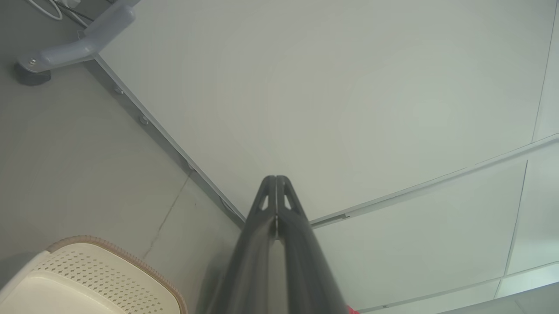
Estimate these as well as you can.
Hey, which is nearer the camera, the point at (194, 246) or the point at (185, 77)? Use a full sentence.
Of the point at (194, 246) and the point at (185, 77), the camera is closer to the point at (185, 77).
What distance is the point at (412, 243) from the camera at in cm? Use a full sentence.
The point at (412, 243) sits 110.8 centimetres from the camera.
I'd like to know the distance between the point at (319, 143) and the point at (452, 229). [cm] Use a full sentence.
distance from the point at (319, 143) to the point at (452, 229) is roughly 87.5 centimetres
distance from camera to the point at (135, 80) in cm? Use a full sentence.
The scene depth at the point at (135, 80) is 61.8 centimetres.
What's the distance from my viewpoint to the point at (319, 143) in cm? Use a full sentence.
The point at (319, 143) lies at roughly 75.8 centimetres from the camera.
